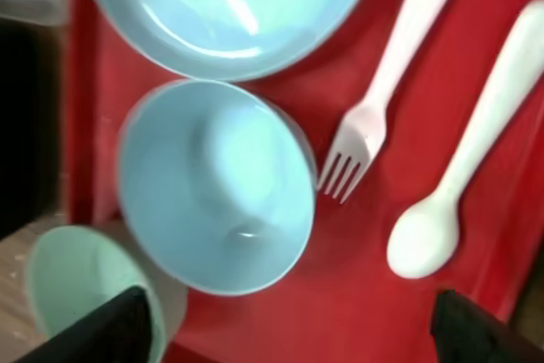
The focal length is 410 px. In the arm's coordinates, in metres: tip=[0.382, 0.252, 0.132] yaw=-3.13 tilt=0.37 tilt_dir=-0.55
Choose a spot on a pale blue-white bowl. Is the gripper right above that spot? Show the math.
Pale blue-white bowl: at (224, 3)
Spot straight below the gripper: (371, 164)
Error right in the picture ~ -0.089 m
Error up in the picture ~ 0.089 m
Picture right, in the arm's axes = (cos(yaw), sin(yaw)) = (cos(-3.13), sin(-3.13)) = (-1.000, -0.012)
Picture up, in the arm's axes = (-sin(yaw), cos(yaw)) = (0.012, -1.000)
Move = error right * picture right + error up * picture up = -0.089 * (-1.000, -0.012) + 0.089 * (0.012, -1.000) = (0.090, -0.088) m
Target = tip + move = (0.382, 0.252) + (0.090, -0.088) = (0.472, 0.164) m
Distance to move = sqrt(0.090**2 + (-0.088)**2) = 0.126 m
Lined up (within 0.02 m)? 0.126 >= 0.02, so no
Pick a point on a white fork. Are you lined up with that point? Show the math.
White fork: at (343, 164)
Spot straight below the gripper: (371, 164)
Error right in the picture ~ -0.016 m
Error up in the picture ~ -0.001 m
Picture right, in the arm's axes = (cos(yaw), sin(yaw)) = (cos(-3.13), sin(-3.13)) = (-1.000, -0.012)
Picture up, in the arm's axes = (-sin(yaw), cos(yaw)) = (0.012, -1.000)
Move = error right * picture right + error up * picture up = -0.016 * (-1.000, -0.012) + (-0.001) * (0.012, -1.000) = (0.016, 0.001) m
Target = tip + move = (0.382, 0.252) + (0.016, 0.001) = (0.398, 0.253) m
Distance to move = sqrt(0.016**2 + 0.001**2) = 0.016 m
Lined up (within 0.02 m)? 0.016 < 0.02, so yes
